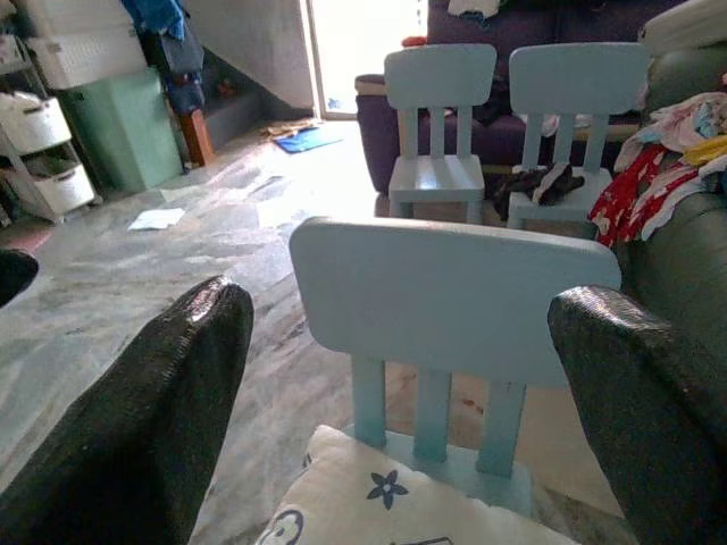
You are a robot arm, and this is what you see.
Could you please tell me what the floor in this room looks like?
The floor is smooth and grey with a streaky, marble-like pattern.

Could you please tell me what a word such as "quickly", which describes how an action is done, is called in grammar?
It is called an adverb.

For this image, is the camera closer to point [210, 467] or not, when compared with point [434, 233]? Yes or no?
yes

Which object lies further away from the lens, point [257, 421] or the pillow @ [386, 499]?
point [257, 421]

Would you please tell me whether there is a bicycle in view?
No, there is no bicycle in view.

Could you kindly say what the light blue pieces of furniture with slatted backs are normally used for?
They are chairs, which are normally used for sitting on.

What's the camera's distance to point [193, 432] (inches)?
2.8 inches

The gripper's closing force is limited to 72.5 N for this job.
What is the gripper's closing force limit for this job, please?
The closing force limit for this job is 72.5 N.

